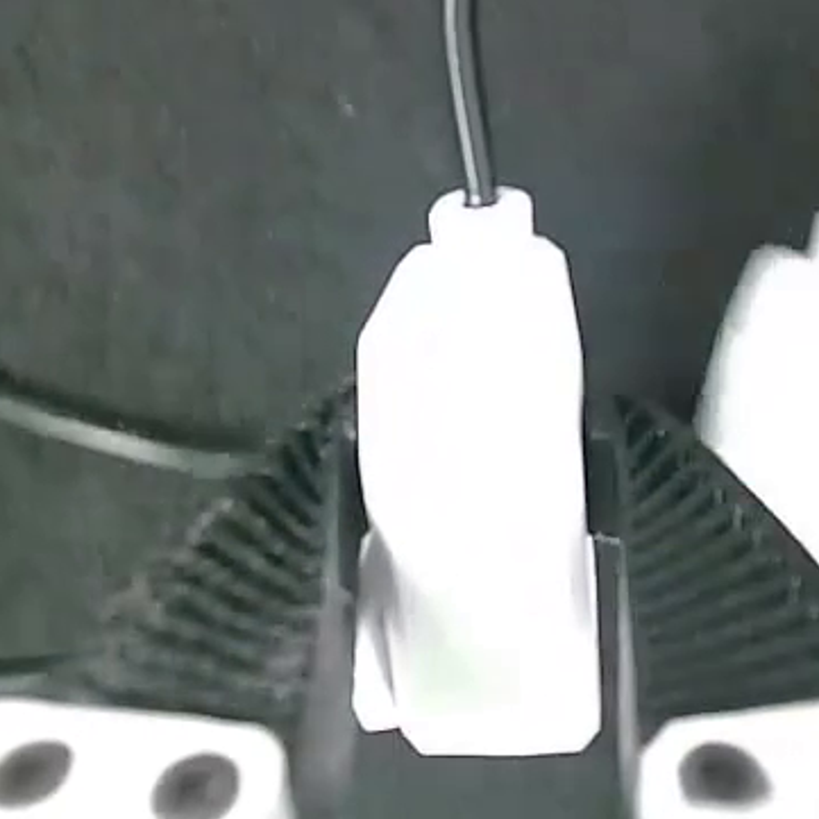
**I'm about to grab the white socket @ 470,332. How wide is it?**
Close to 2.5 cm.

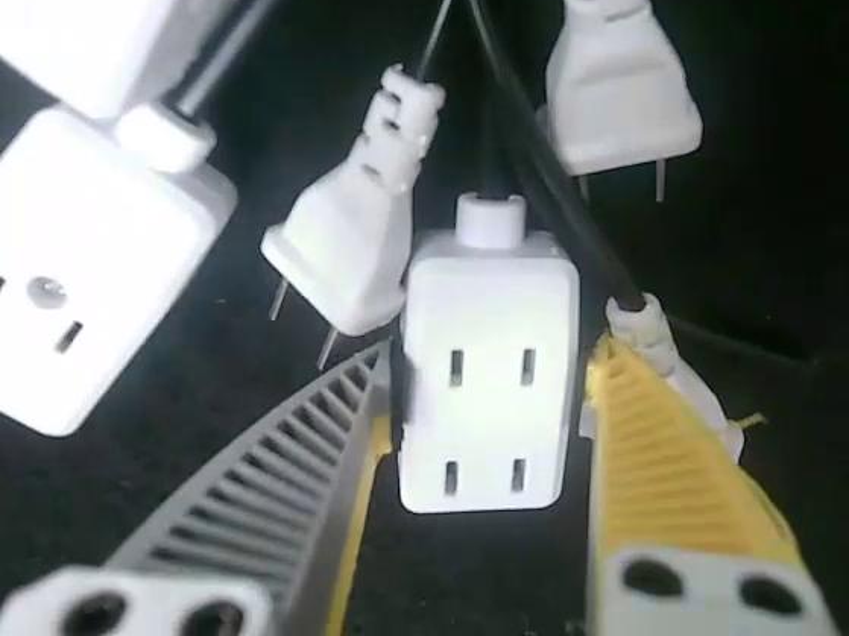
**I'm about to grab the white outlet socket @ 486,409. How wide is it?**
Close to 3.1 cm.

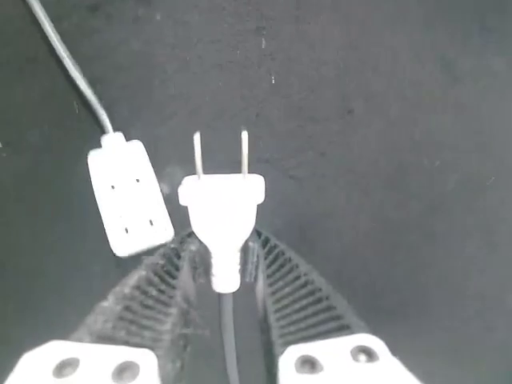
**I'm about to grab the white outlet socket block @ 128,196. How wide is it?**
Close to 3.0 cm.

